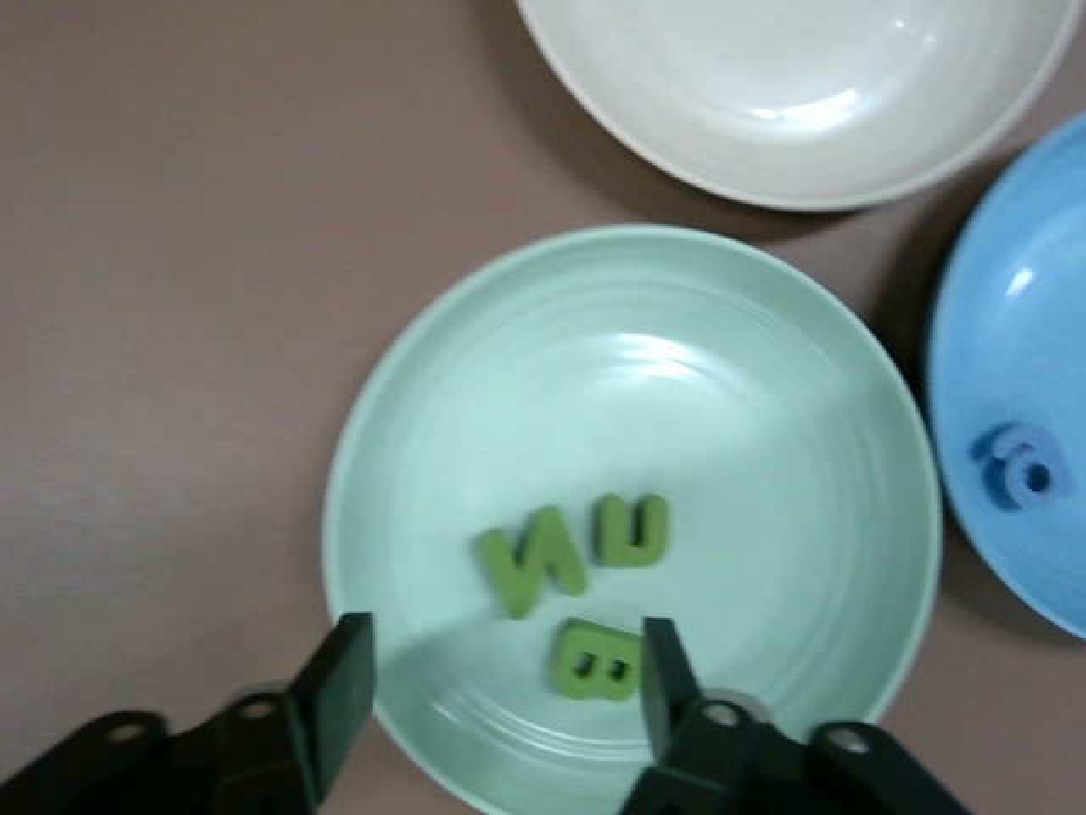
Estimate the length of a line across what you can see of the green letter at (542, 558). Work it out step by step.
Real size ≈ 2.9 cm
Endpoints: (493, 579), (573, 545)
Size in the image = √((573 − 493)² + (579 − 545)²) = 87 px
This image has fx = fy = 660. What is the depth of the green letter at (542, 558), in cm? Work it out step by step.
Depth = focal length × real size ÷ size in the image = 660 × 2.9 ÷ 87 = 22.0 cm
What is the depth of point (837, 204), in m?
0.219
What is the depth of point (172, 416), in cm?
21.6
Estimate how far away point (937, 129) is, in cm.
22.7
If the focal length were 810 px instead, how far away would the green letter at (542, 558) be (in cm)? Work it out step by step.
Depth = focal length × real size ÷ size in the image = 810 × 2.9 ÷ 87 = 27.0 cm
